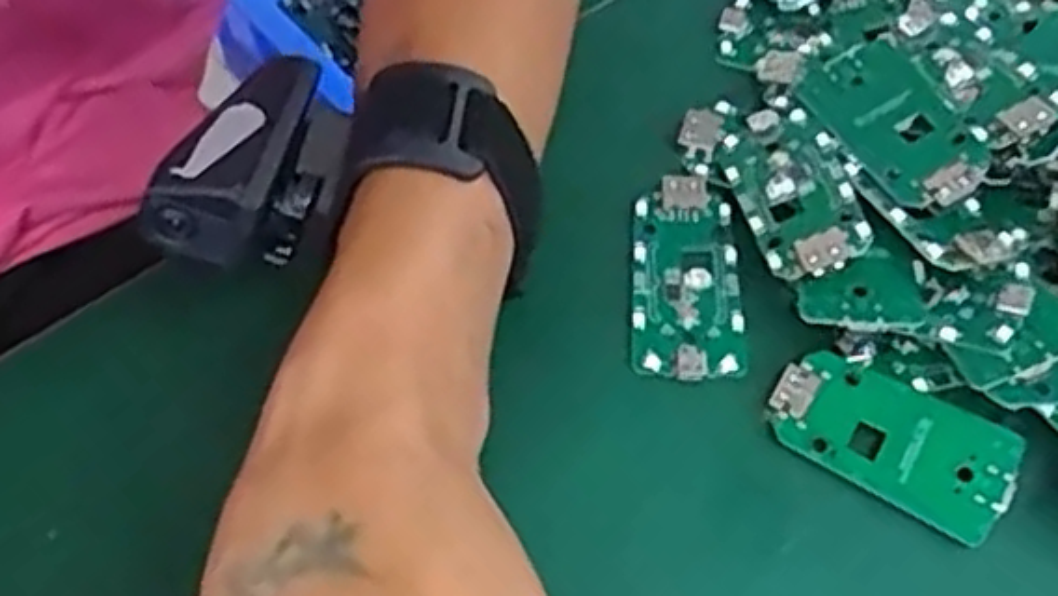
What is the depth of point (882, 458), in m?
0.292
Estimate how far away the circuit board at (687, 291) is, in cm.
32.3
